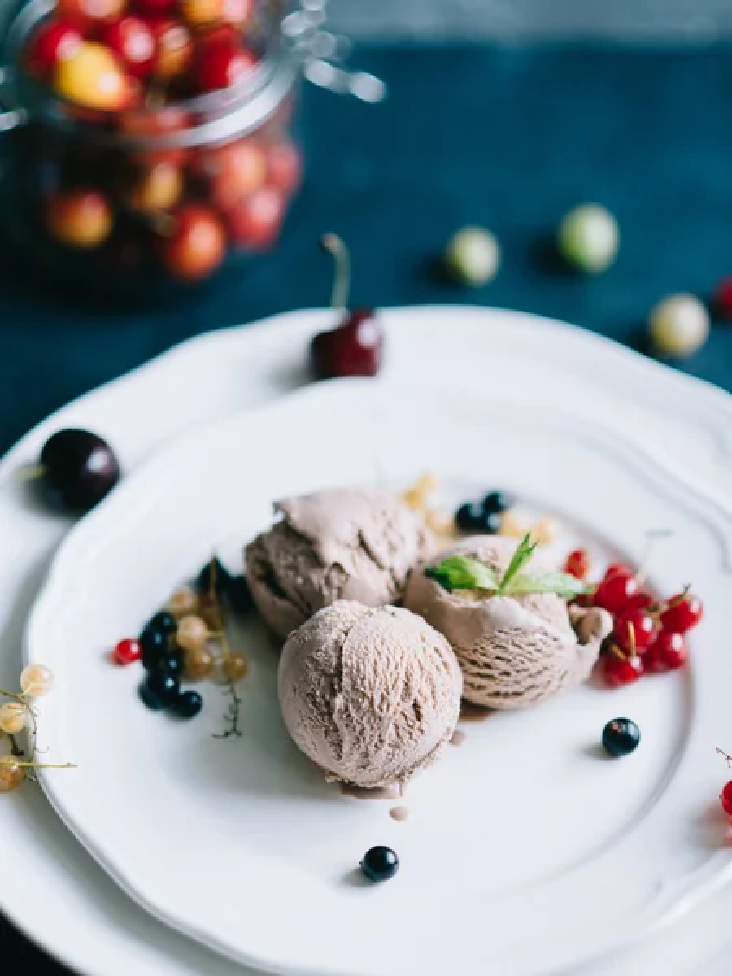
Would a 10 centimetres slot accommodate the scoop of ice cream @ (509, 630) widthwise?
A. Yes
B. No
A. Yes
